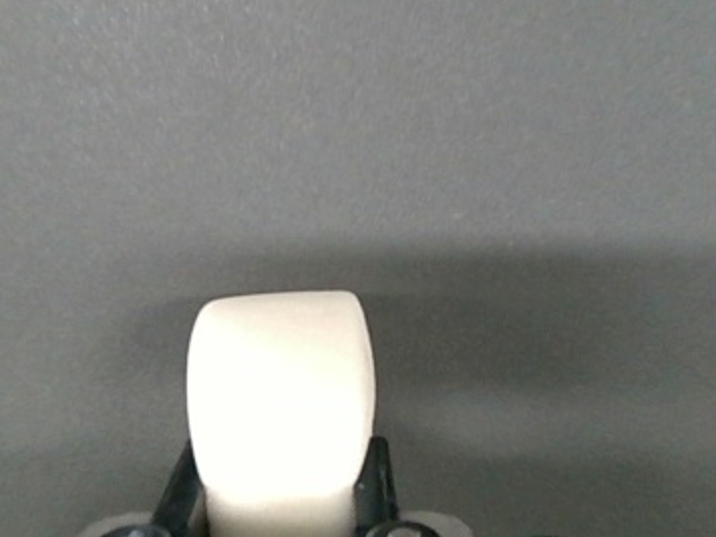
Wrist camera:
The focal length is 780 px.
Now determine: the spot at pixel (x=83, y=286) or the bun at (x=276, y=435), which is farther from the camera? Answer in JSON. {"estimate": "spot at pixel (x=83, y=286)"}
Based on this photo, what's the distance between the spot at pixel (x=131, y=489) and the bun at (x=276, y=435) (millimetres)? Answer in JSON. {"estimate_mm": 62}
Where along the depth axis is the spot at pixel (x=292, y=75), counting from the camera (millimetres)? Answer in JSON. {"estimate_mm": 170}
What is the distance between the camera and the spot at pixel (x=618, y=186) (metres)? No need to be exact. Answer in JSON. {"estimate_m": 0.18}
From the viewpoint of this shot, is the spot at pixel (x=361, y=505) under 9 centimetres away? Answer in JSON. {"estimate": false}
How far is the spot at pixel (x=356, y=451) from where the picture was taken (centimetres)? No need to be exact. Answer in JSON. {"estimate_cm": 14}
